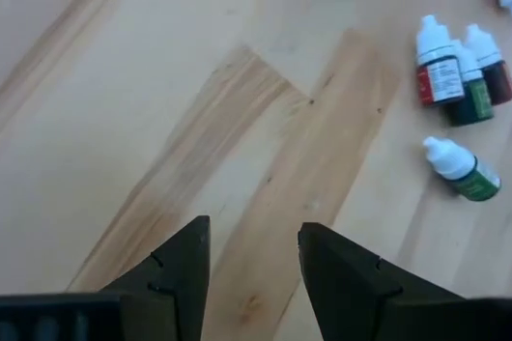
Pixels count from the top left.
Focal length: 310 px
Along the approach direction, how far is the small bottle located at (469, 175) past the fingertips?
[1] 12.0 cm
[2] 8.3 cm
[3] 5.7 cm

3

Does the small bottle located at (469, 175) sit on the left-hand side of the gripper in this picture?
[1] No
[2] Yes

1

